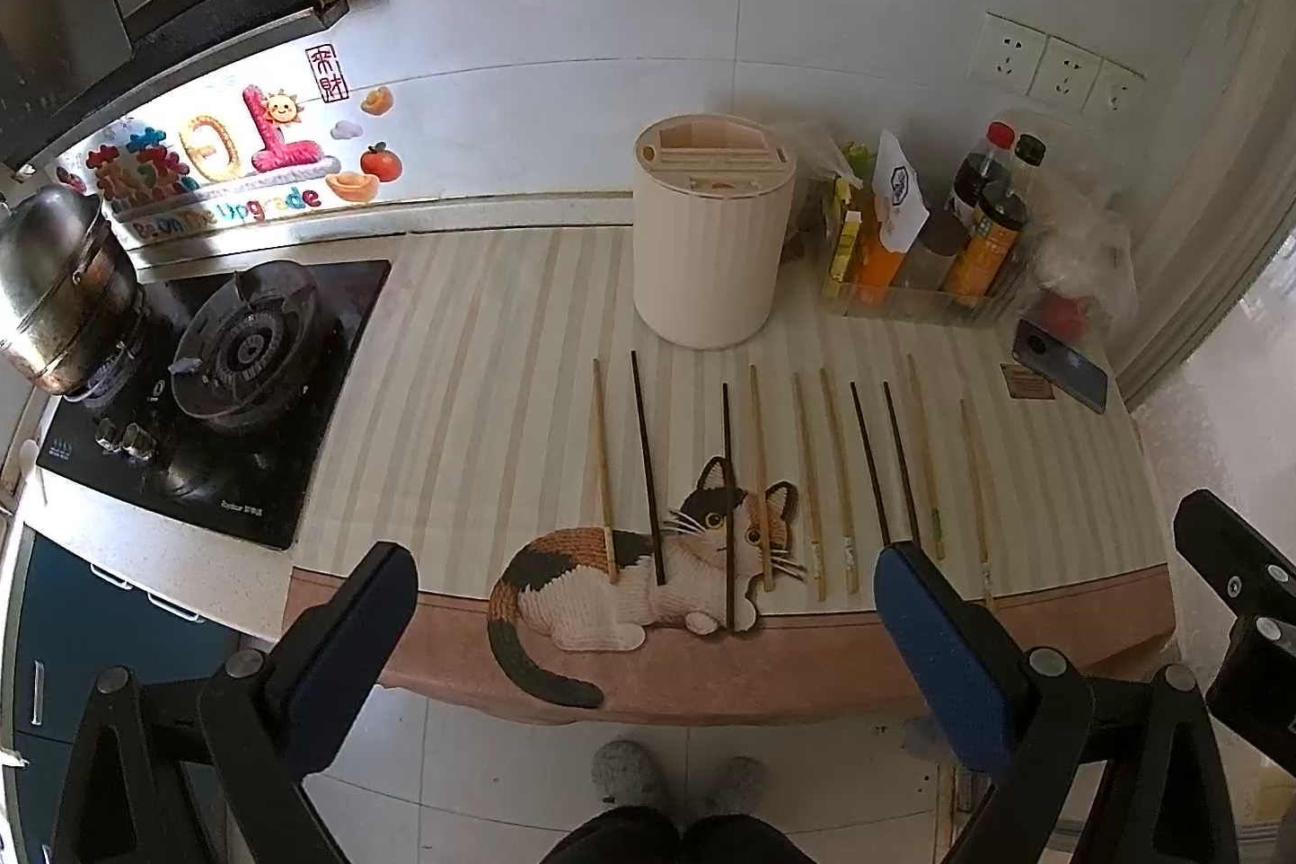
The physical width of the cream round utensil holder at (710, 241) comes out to 136 mm.
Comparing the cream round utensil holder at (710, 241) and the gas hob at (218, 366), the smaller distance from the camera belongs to the cream round utensil holder.
